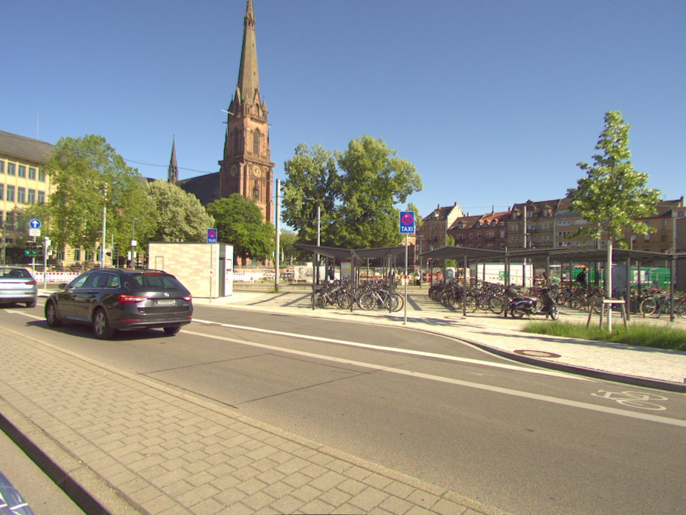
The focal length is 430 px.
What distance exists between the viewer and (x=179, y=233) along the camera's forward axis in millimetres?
74809

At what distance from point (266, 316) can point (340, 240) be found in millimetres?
50071

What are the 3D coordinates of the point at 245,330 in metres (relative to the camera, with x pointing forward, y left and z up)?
(11.22, 2.59, -1.87)

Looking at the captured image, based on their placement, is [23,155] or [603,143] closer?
[603,143]

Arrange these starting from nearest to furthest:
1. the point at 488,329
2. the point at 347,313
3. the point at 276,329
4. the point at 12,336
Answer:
the point at 12,336 < the point at 276,329 < the point at 488,329 < the point at 347,313

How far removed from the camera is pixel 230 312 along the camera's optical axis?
15.6 m

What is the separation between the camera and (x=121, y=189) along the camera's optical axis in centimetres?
5963

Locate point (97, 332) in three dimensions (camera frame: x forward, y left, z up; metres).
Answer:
(8.69, 5.13, -1.51)

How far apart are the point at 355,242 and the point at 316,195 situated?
1005 cm

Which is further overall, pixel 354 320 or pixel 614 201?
pixel 354 320

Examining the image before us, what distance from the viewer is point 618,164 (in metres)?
11.6

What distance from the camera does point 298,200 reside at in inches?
2334

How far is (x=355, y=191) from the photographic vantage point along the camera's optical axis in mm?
59351

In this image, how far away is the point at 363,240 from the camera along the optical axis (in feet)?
189

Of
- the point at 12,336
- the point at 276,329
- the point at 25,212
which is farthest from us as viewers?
the point at 25,212

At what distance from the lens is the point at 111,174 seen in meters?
60.8

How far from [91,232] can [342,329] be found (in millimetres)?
60825

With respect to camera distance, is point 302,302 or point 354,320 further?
point 302,302

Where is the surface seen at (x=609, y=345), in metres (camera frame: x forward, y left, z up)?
(9.64, -5.80, -1.87)

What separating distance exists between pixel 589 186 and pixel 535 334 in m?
4.25

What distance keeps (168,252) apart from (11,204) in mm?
65890

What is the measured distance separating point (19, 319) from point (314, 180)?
177 feet

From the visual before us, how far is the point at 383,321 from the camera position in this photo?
13691mm
